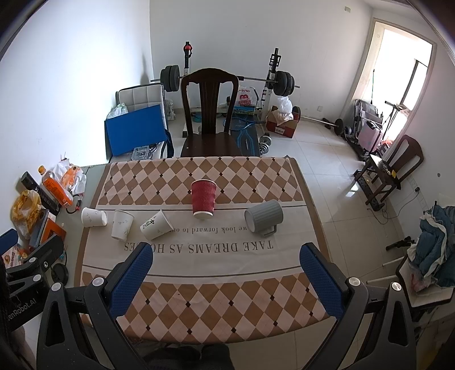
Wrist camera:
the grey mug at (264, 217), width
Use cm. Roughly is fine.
It's about 12 centimetres across.
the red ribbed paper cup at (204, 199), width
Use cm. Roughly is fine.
It's about 8 centimetres across.
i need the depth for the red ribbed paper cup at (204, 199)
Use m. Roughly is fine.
Estimated at 0.55 metres.
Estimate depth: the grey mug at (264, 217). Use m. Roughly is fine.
Estimated at 0.52 metres.
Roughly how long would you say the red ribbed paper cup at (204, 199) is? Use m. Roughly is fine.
Around 0.13 metres long.
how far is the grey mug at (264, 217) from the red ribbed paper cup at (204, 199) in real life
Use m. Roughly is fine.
0.19 metres or so.
